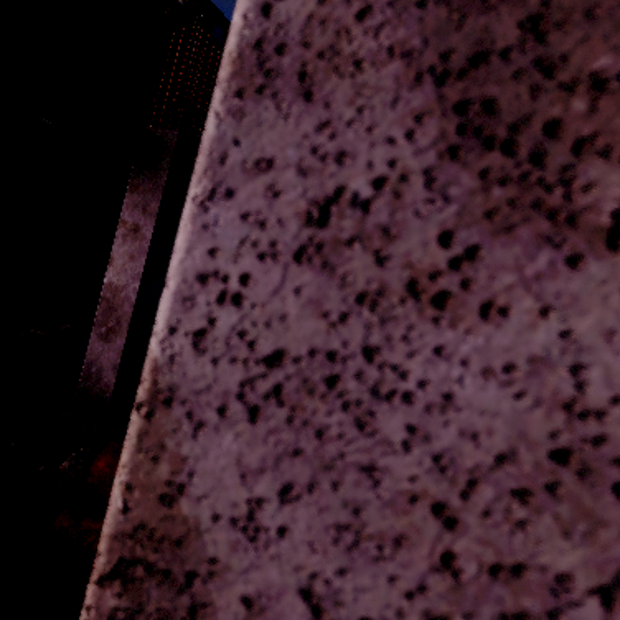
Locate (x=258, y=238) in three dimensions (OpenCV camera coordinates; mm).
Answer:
(-30, -40, 296)

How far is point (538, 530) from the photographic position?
23cm

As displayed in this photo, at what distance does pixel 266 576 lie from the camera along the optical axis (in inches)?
10.9

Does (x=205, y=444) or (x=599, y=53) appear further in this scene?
(x=205, y=444)

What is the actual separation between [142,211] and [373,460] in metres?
6.95

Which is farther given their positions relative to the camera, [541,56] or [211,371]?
[211,371]

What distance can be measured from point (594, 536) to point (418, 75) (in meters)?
0.22

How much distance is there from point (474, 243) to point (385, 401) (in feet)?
0.28

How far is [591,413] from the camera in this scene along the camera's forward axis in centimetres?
23

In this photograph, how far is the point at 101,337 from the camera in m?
6.81

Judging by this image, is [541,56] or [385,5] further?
[385,5]

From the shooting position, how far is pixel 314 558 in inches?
10.6

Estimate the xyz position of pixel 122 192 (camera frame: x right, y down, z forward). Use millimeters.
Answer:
(-4461, -2775, 12268)

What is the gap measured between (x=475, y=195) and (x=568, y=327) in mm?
72

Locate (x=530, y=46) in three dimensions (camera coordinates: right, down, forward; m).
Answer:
(0.10, -0.12, 0.25)

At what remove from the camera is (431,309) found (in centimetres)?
26

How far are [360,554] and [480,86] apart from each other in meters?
0.23

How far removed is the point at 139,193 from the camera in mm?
6759

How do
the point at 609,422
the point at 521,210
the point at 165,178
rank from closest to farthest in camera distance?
the point at 609,422 < the point at 521,210 < the point at 165,178

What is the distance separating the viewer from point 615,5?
0.24 metres

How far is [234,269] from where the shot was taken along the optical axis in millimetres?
300

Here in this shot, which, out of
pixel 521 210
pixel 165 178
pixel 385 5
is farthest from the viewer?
pixel 165 178

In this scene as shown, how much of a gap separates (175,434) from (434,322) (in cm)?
16
